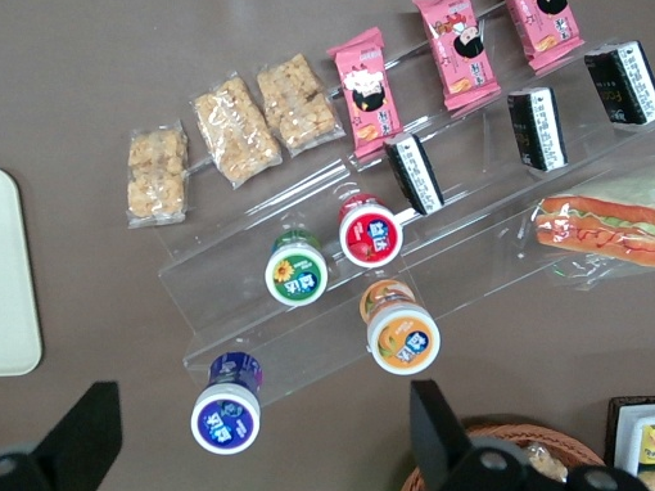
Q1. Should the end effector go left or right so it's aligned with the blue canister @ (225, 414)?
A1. Left

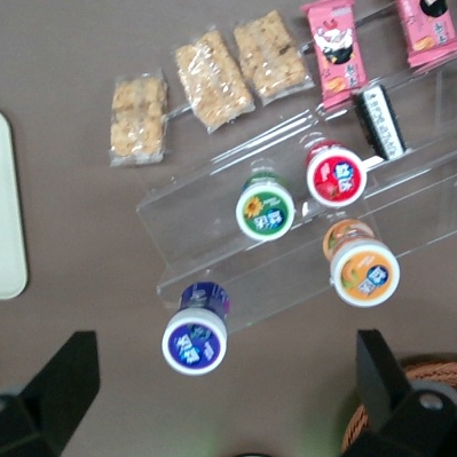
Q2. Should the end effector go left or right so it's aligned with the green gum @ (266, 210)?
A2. Right

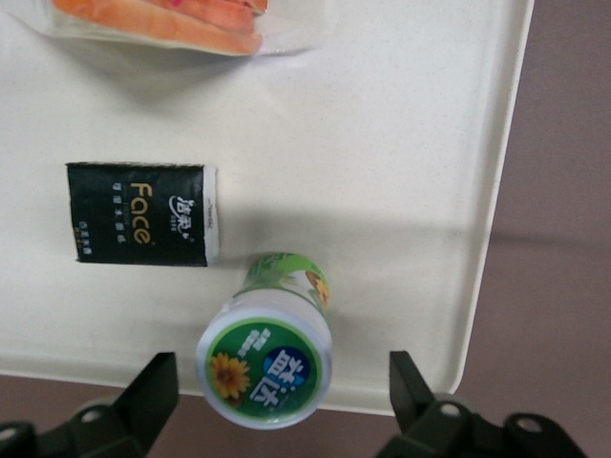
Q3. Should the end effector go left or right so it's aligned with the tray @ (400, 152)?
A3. Right

